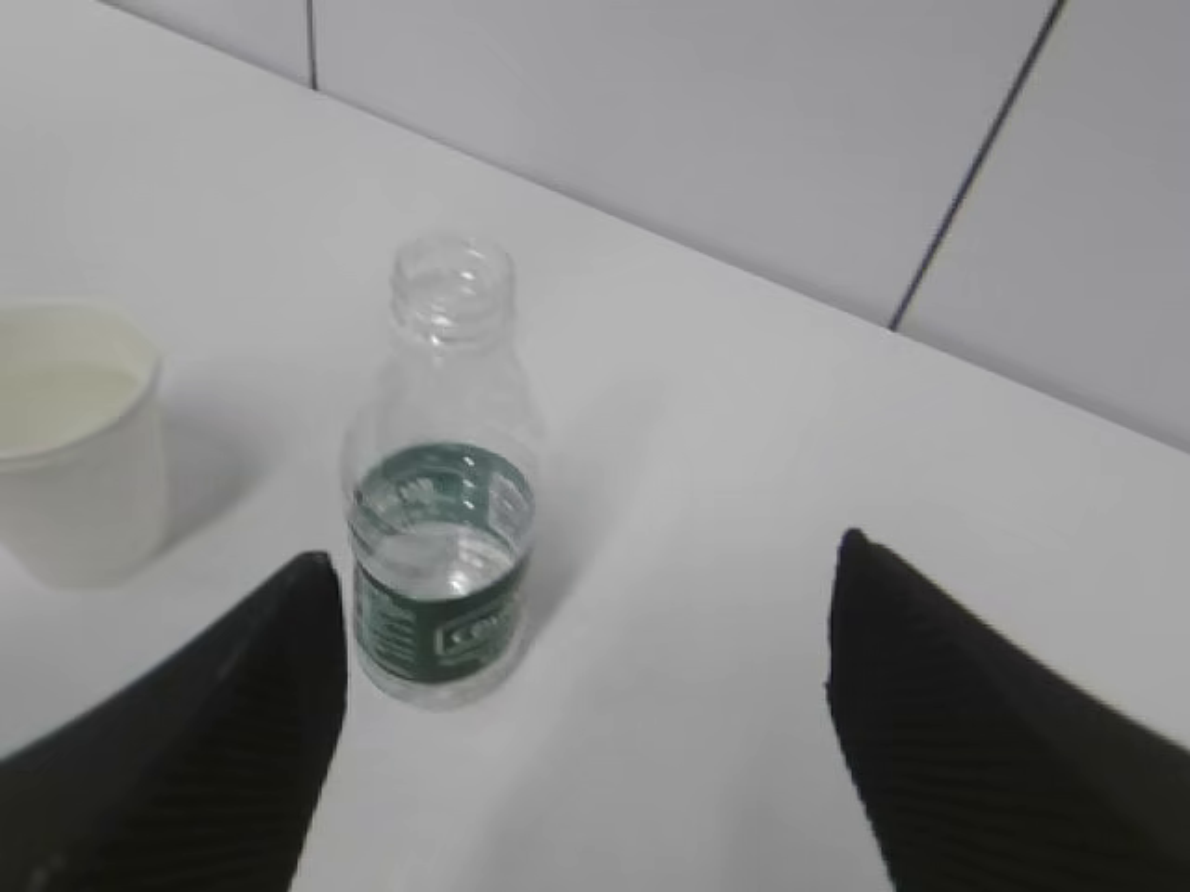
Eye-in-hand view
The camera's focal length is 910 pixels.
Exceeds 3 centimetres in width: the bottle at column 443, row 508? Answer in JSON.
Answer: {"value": true}
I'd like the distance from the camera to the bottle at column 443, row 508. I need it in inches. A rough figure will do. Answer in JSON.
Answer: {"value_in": 10}
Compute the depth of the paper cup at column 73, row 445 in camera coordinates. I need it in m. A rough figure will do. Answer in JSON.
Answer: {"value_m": 0.28}
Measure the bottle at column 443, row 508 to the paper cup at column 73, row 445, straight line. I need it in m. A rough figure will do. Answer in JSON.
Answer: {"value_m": 0.12}
